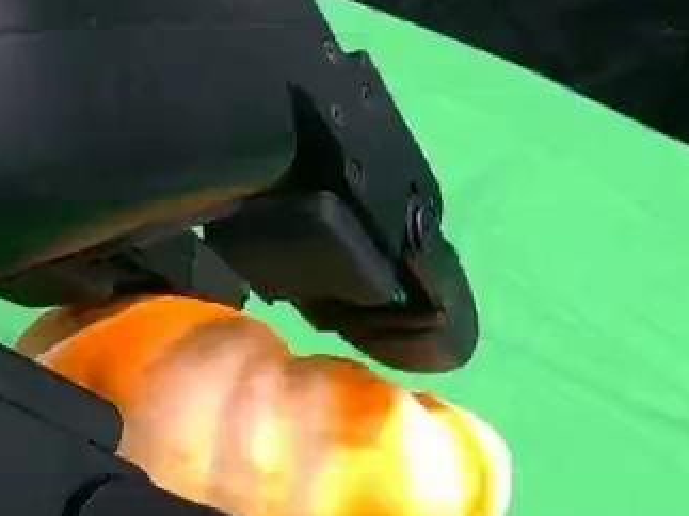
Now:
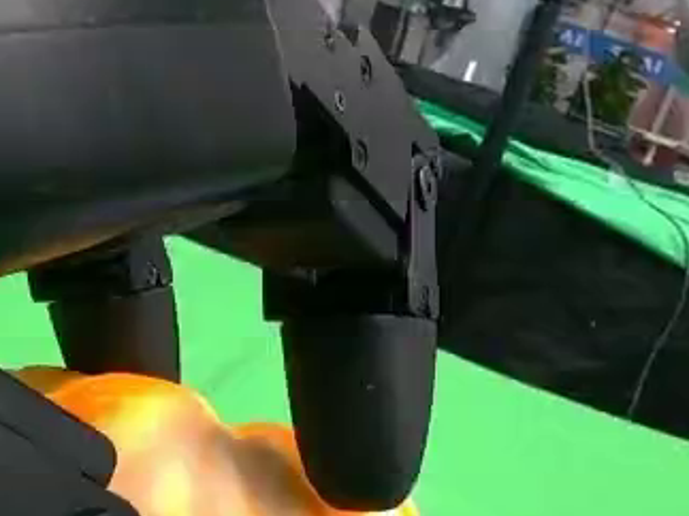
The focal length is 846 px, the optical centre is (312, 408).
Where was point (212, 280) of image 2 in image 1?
[447, 71]
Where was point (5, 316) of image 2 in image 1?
hidden
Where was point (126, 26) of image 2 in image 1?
on the gripper
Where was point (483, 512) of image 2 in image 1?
out of view
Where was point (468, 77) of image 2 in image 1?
out of view
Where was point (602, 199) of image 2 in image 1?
out of view
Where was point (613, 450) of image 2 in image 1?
out of view
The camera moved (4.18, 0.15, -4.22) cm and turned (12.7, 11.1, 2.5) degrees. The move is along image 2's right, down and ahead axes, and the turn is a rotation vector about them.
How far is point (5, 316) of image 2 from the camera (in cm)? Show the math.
Same point in image 1: hidden, so can't triangulate
Depth ≈ 41.9 cm
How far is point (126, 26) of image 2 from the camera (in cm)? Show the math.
Same point in image 1: it moves with the camera, so can't triangulate
Depth ≈ 7.1 cm
